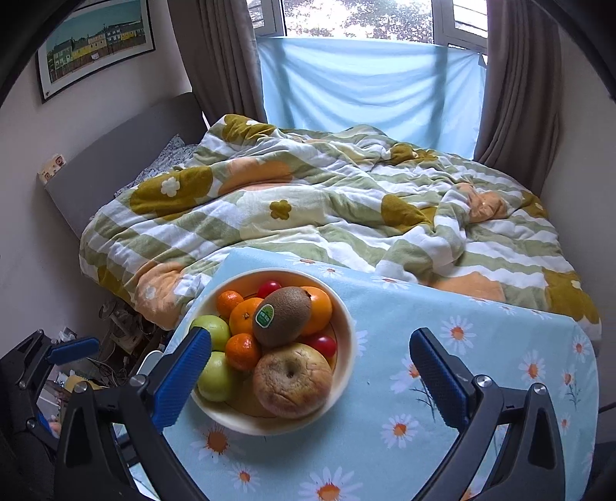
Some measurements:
**Guess the length of the kiwi located at column 283, row 313.**
about 6.3 centimeters

**Distance of the blue daisy cloth located at column 384, row 437 from the lens?**
about 18.9 centimeters

**Roughly how far is the kiwi located at column 283, row 313 from the blue daisy cloth located at column 384, row 437 in the actual scene?**
about 17.1 centimeters

**What's the minimum gripper opening that fits around the kiwi located at column 283, row 313?**
about 4.5 centimeters

